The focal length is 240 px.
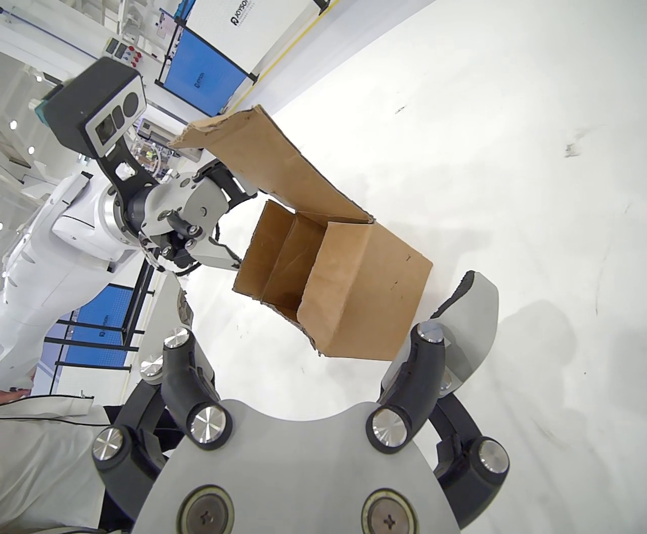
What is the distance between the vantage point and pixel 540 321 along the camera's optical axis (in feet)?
0.405

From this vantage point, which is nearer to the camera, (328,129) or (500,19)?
(500,19)

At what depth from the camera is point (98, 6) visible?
3.338 metres

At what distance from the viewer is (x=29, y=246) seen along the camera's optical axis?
9.55 inches

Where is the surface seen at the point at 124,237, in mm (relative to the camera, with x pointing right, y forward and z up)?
(-191, 260, 25)

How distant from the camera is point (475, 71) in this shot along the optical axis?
192 millimetres

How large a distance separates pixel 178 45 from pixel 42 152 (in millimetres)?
3528

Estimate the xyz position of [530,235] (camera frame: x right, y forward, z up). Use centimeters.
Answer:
(13.6, 13.7, 1.5)

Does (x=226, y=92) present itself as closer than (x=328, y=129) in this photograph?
No

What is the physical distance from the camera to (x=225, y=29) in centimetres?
252.9

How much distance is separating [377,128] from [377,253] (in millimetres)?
196

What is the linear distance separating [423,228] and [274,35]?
334.7 centimetres

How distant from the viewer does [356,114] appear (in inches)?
11.98

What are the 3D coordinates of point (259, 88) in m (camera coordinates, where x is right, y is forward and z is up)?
(-0.551, 2.909, 2.083)

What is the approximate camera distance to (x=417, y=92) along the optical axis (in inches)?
9.30

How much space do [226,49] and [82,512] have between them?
3.788 m

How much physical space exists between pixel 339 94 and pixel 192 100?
4.193 metres

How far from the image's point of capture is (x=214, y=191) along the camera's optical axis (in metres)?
0.227

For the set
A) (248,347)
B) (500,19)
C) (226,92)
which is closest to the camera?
(500,19)

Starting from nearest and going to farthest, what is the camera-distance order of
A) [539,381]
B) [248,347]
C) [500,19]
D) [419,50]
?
[539,381]
[500,19]
[419,50]
[248,347]

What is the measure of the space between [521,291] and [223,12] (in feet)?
11.547

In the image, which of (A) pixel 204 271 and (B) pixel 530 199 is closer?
(B) pixel 530 199

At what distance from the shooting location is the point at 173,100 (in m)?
3.515
